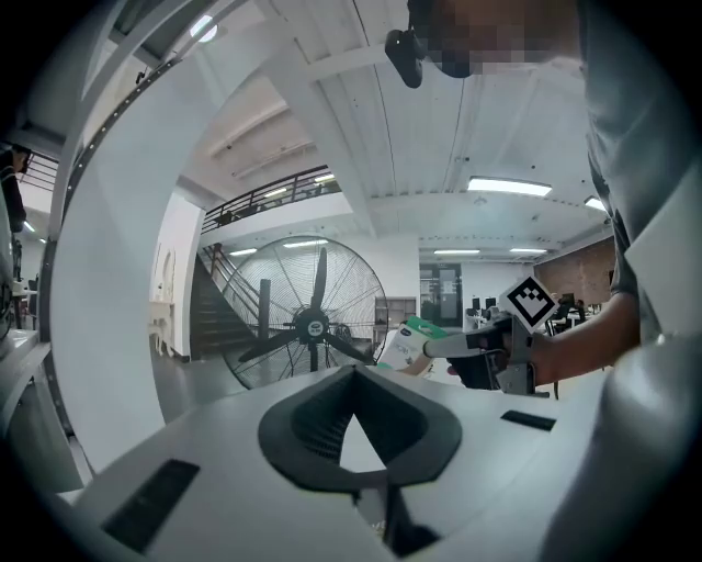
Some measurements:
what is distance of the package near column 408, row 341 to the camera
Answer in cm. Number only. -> 25.3
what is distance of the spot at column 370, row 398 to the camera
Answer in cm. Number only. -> 8.3
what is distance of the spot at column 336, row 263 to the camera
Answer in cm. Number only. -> 75.2
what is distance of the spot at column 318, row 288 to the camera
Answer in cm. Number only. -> 70.9
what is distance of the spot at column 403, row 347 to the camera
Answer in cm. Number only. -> 25.4
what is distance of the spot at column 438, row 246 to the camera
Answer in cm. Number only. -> 376.1
